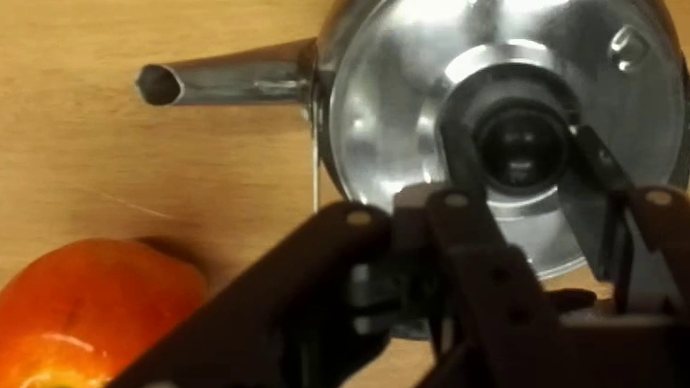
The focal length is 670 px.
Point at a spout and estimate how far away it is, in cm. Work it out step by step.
Pixel: (261, 75)
Opposite edges: (142, 96), (312, 69)
Size in pixels = sqrt((312 - 142)^2 + (96 - 69)^2) = 172 px
Real size: about 4.7 cm
Depth = focal length * real size / size in pixels = 670 * 4.7 / 172 = 18.3 cm
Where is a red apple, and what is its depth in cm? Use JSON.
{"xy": [96, 301], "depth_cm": 20.7}
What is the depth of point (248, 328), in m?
0.091
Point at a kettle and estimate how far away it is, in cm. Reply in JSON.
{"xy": [499, 12], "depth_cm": 16.7}
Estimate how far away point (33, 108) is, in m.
0.260
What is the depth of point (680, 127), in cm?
17.7
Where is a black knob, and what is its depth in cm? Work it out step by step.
Pixel: (519, 139)
Opposite edges: (516, 103), (528, 193)
Size in pixels = sqrt((528 - 516)^2 + (193 - 103)^2) = 91 px
Real size: about 2.2 cm
Depth = focal length * real size / size in pixels = 670 * 2.2 / 91 = 16.2 cm
